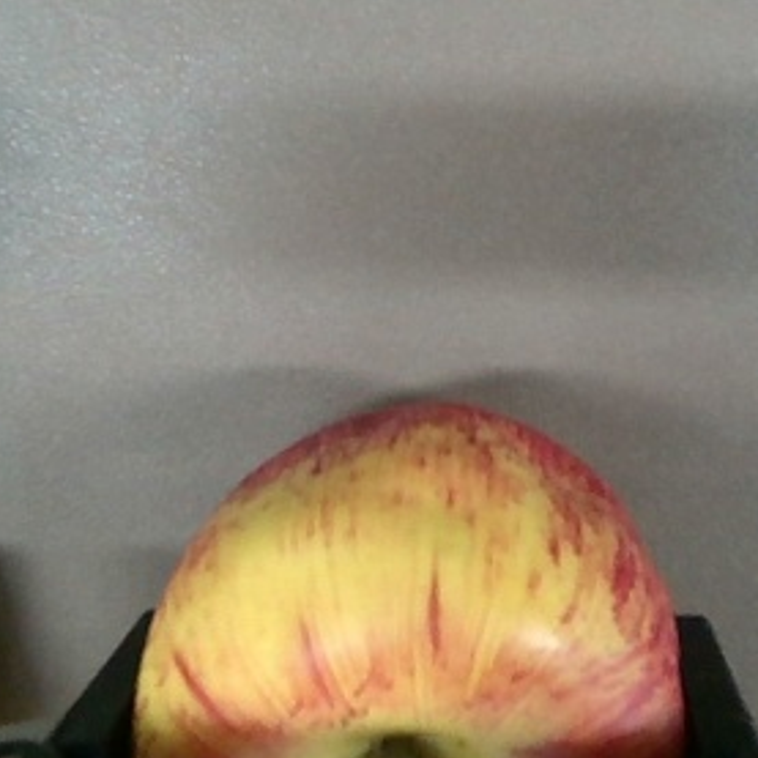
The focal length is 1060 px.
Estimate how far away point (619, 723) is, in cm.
11.7
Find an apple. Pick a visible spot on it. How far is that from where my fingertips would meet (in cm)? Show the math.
Where the fingertips would meet: pixel (423, 694), depth ≈ 16.4 cm
Apple: pixel (411, 685), depth ≈ 11.3 cm
Ahead = object depth - fingertip depth = 11.3 - 16.4 = -5.1 cm
Right of the fingertips ≈ 0.2 cm
Down from the fingertips ≈ -2.0 cm
Total distance = √(ahead² + right² + down²) = √((-5.1)² + 0.2² + (-2.0)²) = 5.5 cm
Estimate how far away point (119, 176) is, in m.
0.173
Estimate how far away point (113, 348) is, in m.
0.177
